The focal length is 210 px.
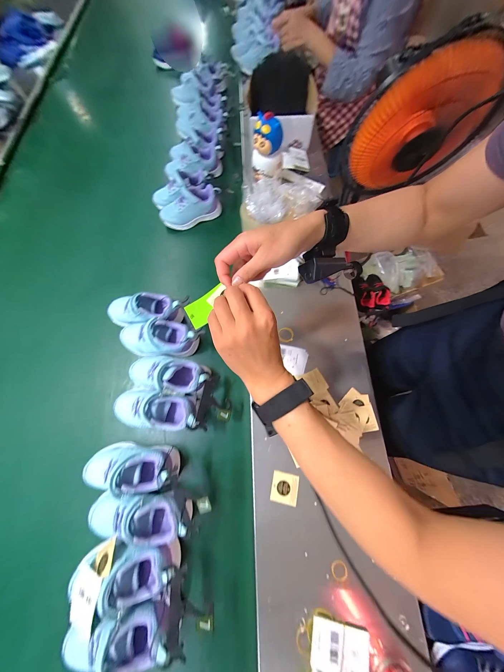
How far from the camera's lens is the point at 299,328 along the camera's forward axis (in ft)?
2.06

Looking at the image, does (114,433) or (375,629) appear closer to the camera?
(375,629)

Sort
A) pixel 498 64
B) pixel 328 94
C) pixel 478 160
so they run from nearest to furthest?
pixel 478 160 → pixel 498 64 → pixel 328 94

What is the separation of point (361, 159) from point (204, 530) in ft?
2.84

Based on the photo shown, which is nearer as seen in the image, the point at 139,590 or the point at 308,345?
the point at 139,590

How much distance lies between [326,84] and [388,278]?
735mm

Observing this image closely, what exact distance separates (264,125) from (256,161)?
0.07 metres

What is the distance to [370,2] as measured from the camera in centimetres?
62.2

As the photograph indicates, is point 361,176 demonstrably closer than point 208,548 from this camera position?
No

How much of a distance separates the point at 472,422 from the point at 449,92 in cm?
63.4

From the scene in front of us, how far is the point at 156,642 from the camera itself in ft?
0.94

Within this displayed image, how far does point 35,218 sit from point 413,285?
1640 mm

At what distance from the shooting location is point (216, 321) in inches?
9.08

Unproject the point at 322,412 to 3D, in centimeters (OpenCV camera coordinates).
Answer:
(13.2, 14.4, 39.9)

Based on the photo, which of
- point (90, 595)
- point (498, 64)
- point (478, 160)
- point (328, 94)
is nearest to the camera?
point (478, 160)

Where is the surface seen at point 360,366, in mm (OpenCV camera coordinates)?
(302, 85, 593)

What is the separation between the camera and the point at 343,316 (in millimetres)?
618

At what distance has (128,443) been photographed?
0.41 meters

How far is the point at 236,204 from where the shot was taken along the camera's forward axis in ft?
1.99

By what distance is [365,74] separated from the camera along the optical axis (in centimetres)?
69.7

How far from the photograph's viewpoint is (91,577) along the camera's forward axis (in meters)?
0.32

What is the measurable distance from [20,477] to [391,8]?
5.046 ft

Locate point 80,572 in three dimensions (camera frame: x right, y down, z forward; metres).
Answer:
(-0.269, 0.370, 0.334)
